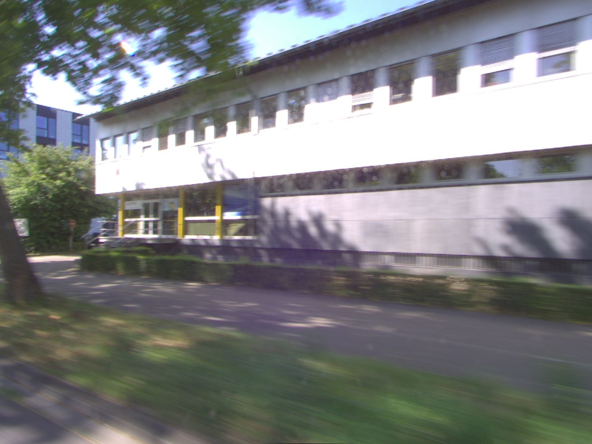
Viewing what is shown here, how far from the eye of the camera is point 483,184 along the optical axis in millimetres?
11499

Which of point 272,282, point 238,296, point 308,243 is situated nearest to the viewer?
point 238,296

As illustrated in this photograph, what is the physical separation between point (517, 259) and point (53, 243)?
3048 cm

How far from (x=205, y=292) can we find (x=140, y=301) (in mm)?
1720

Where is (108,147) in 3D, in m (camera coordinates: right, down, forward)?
(-12.45, -4.75, 24.60)

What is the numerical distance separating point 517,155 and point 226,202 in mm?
12890

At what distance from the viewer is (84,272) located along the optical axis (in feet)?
47.1

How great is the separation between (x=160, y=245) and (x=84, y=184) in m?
11.1

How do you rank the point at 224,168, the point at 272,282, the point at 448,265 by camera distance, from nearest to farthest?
the point at 272,282 → the point at 448,265 → the point at 224,168

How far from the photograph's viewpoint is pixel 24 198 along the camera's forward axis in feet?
84.7

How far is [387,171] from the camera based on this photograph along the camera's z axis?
44.1 ft

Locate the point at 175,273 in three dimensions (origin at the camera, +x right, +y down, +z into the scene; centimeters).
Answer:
(-398, 163, 1212)

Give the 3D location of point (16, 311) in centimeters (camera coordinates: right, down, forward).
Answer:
(-477, 147, 634)

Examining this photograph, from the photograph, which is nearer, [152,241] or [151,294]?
[151,294]

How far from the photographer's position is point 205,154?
1844 cm

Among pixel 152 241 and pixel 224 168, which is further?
pixel 152 241

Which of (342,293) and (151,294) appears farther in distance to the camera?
(342,293)

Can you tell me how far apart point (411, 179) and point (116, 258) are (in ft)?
41.0

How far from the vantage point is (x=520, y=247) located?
1084 cm

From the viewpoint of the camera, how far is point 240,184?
18140mm

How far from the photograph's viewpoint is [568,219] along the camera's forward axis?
402 inches

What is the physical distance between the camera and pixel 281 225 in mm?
16147

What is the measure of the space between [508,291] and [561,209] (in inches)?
211
